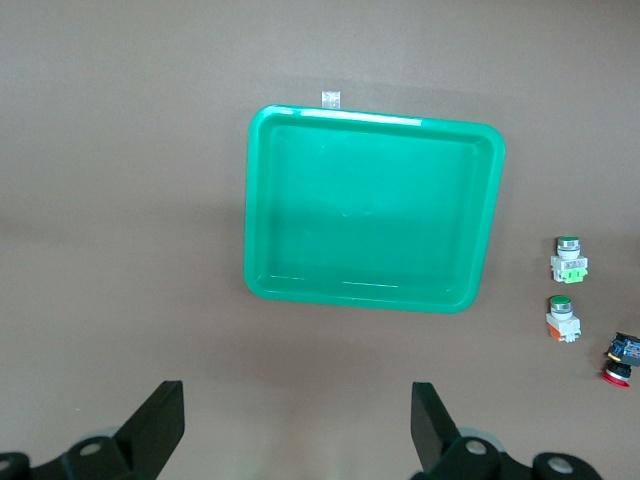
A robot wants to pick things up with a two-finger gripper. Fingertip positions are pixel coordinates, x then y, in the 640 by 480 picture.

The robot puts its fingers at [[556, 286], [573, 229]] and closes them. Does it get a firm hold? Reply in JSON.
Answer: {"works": true}

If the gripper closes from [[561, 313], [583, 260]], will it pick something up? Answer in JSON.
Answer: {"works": false, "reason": "finger_hits_object"}

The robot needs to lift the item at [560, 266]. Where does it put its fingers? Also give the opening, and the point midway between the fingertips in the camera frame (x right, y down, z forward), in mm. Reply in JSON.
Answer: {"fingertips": [[547, 259], [588, 257]], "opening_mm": 60, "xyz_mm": [358, 21, 562]}

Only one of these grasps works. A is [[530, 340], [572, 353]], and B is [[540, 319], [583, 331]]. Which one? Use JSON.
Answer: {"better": "B", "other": "misses"}

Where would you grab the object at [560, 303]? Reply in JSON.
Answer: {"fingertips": [[542, 321], [579, 313]]}

